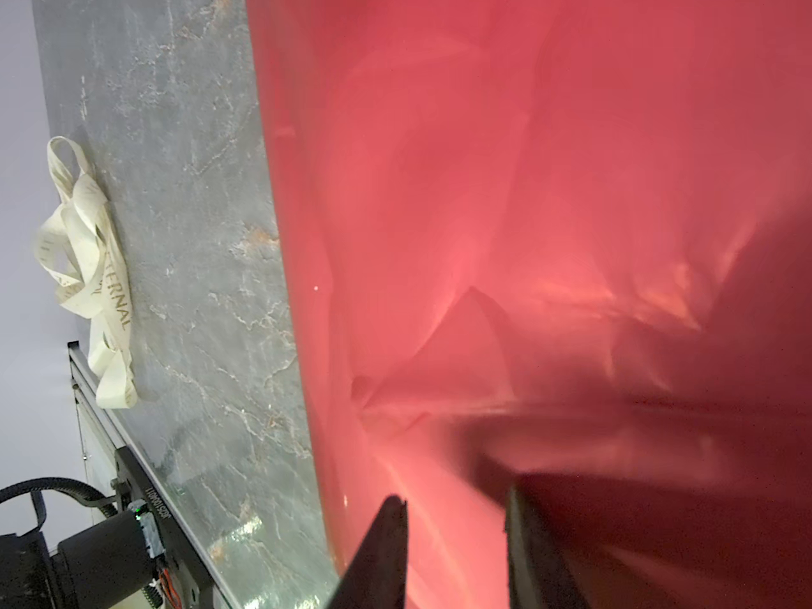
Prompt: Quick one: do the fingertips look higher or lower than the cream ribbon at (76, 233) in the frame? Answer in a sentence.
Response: In the frame, the fingertips appear lower than the cream ribbon at (76, 233).

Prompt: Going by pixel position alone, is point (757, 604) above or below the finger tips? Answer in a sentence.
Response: In the picture, point (757, 604) is below the finger tips.

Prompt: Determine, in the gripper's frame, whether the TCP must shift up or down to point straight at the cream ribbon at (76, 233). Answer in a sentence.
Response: In the end effector's frame, the vertical direction toward the cream ribbon at (76, 233) is down.

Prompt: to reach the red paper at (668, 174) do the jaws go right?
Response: Yes.

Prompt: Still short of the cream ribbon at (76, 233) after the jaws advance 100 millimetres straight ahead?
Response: Yes.

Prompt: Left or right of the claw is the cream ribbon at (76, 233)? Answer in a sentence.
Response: The cream ribbon at (76, 233) lies to the gripper's left.

